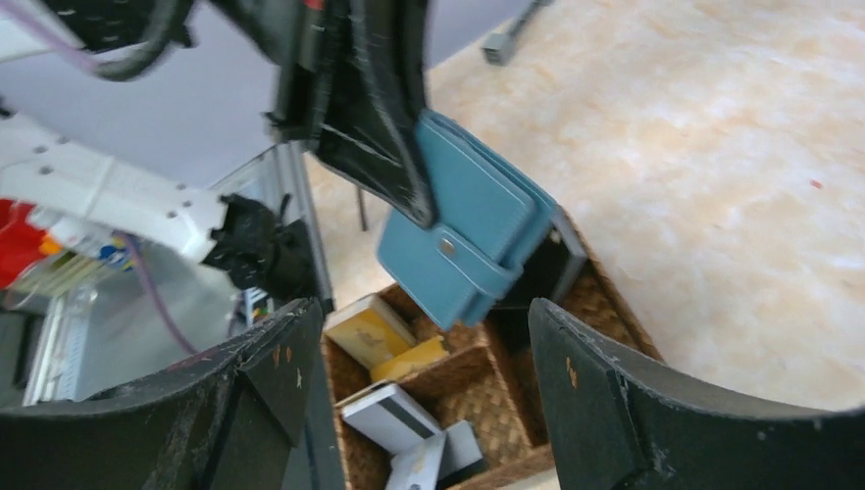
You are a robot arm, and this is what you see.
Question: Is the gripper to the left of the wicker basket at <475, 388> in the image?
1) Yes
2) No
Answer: 1

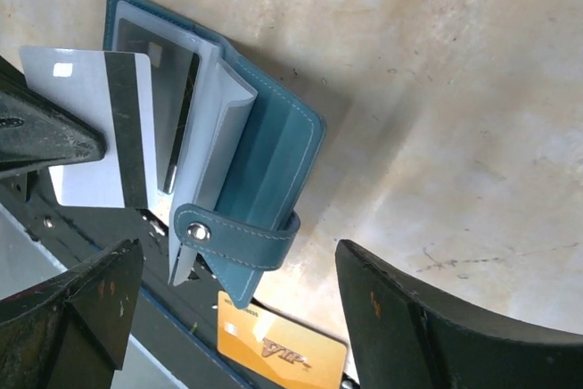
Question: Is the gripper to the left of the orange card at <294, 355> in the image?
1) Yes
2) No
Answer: 1

